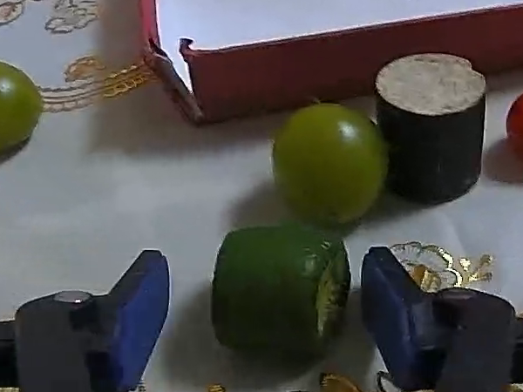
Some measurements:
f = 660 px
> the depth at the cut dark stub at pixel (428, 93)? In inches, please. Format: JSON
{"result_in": 7}
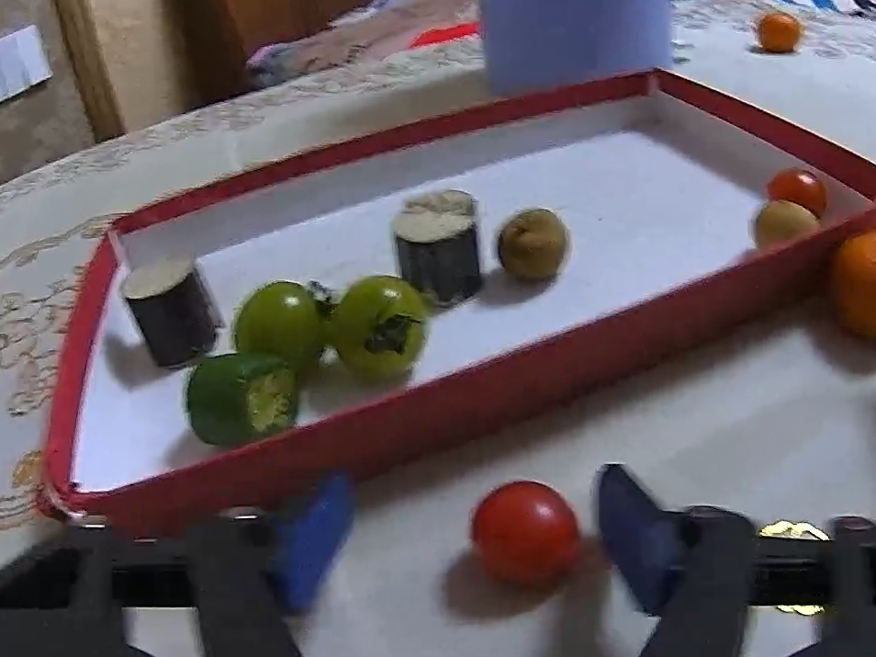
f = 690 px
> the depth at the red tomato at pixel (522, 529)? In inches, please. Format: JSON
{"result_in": 6}
